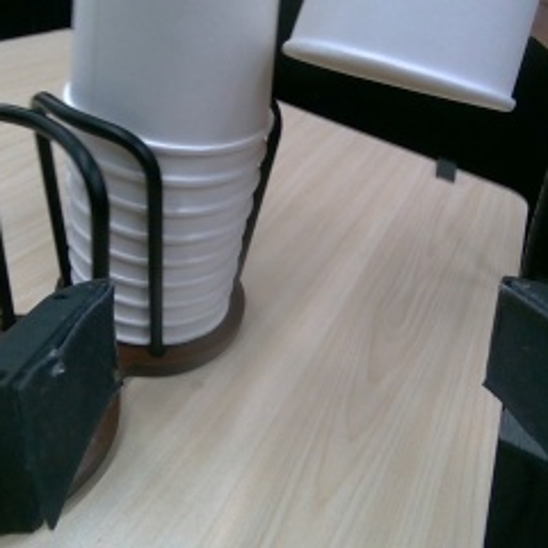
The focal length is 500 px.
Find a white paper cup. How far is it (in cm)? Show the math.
Pixel: (439, 49)
Endpoints: (291, 54), (521, 54)
Apparent size = 521 - 291 = 230 px
Physical size ≈ 7.3 cm
Depth = focal length * physical size / apparent size = 500 * 7.3 / 230 = 15.9 cm
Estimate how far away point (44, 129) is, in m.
0.168
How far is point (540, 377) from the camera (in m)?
0.082
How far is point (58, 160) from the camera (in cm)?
39.2
